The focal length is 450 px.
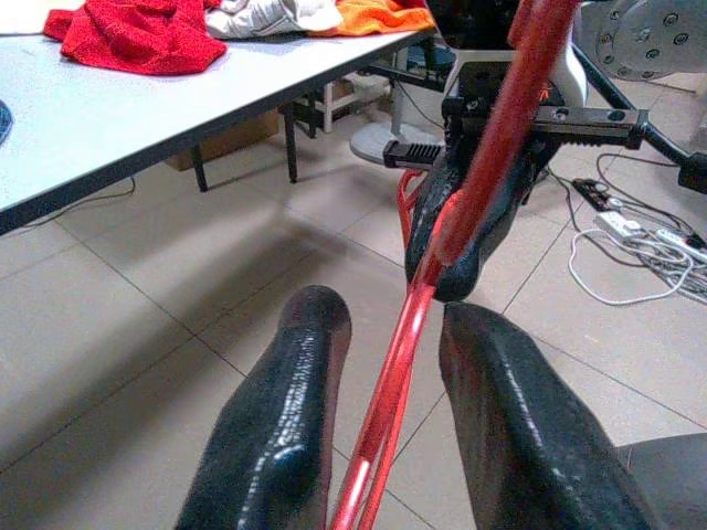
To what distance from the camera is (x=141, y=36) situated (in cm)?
45.9

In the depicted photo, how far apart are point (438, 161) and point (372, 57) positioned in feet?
1.448

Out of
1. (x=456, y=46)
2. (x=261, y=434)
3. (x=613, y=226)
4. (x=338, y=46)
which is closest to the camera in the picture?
(x=261, y=434)

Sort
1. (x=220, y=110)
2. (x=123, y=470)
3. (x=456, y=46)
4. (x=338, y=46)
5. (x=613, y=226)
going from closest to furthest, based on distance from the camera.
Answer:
(x=456, y=46) → (x=220, y=110) → (x=338, y=46) → (x=123, y=470) → (x=613, y=226)

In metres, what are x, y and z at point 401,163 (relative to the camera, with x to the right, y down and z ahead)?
(0.023, -0.055, 0.242)

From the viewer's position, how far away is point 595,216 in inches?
61.23

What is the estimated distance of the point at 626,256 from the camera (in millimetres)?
1412

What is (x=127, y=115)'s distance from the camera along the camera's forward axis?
1.231 feet

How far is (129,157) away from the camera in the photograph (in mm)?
324

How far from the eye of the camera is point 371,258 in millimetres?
1281

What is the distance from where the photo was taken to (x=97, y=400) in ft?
2.930

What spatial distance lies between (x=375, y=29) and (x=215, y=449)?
667mm

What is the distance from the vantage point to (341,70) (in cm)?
51.4

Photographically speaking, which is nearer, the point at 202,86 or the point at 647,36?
the point at 647,36

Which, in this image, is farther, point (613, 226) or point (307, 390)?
point (613, 226)

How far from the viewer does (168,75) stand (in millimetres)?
451

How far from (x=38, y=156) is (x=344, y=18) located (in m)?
0.443

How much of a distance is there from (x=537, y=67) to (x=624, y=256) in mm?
1571

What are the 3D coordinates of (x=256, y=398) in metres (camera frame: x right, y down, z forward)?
(-0.015, 0.019, 0.063)

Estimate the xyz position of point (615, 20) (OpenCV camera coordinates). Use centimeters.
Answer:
(13.3, -12.7, 23.0)

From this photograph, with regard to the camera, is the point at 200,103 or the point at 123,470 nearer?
the point at 200,103

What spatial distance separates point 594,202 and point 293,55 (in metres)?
1.450

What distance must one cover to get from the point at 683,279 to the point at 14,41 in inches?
64.19
